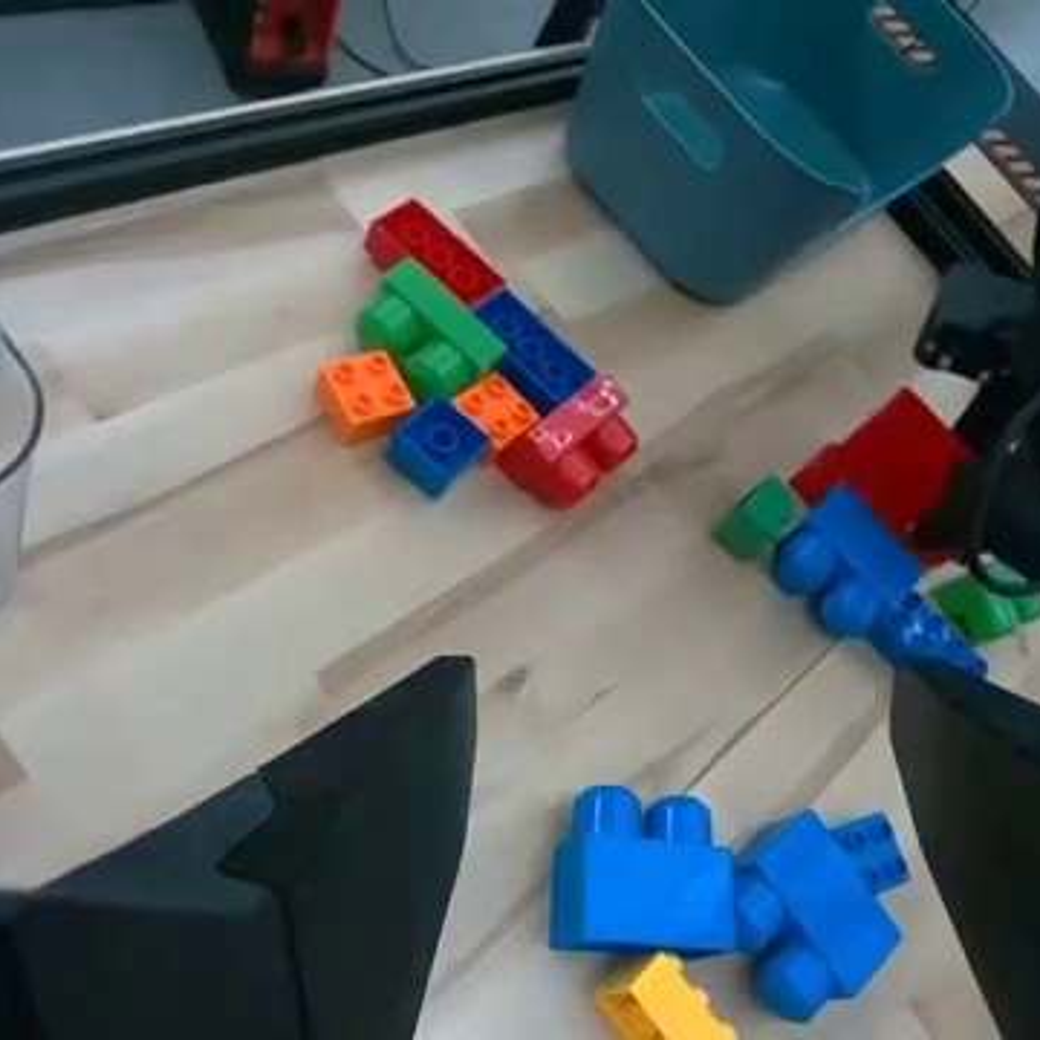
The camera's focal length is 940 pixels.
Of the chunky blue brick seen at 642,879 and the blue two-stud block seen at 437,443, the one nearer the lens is the chunky blue brick.
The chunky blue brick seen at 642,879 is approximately seven centimetres in width.
